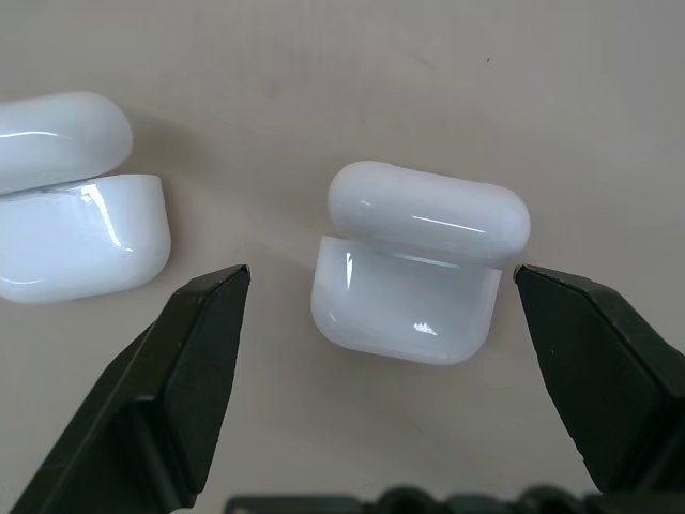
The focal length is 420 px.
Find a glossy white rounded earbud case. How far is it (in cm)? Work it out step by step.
Pixel: (81, 236)
Endpoints: (85, 92), (85, 296)
Apparent size = 296 - 92 = 204 px
Physical size: about 5.2 cm
Distance = focal length * physical size / apparent size = 420 * 5.2 / 204 = 10.7 cm
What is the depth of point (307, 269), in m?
0.12
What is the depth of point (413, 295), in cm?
11.3
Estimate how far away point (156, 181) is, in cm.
11.7
